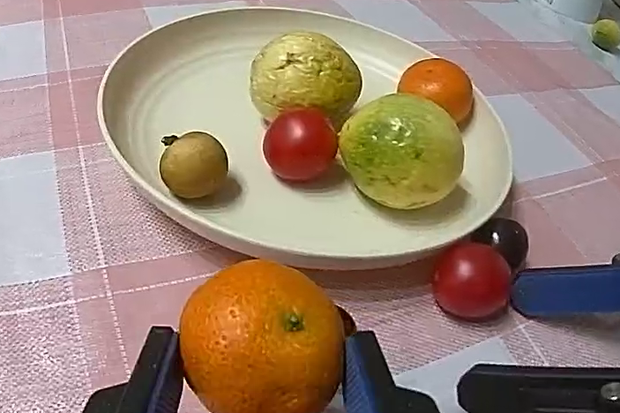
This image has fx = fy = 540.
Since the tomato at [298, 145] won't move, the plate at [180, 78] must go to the right in the image to meet it.
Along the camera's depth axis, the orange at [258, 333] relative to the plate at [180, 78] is closer.
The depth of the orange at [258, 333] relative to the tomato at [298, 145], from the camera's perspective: closer.
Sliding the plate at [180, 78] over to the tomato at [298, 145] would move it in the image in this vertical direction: down.
